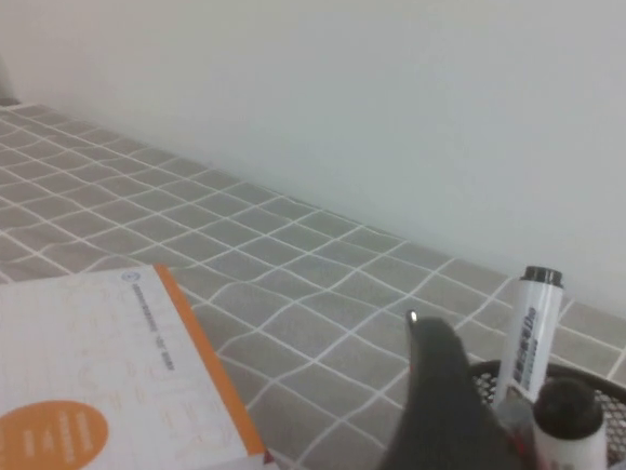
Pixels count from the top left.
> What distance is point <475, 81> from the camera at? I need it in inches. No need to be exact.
Roughly 20 in
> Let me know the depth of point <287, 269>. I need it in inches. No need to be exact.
Roughly 20 in
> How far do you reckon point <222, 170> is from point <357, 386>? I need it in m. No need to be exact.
Roughly 0.38 m
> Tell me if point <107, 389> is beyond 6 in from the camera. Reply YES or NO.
YES
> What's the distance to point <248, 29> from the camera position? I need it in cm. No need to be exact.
Roughly 62 cm
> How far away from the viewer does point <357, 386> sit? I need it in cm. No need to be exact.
Roughly 39 cm
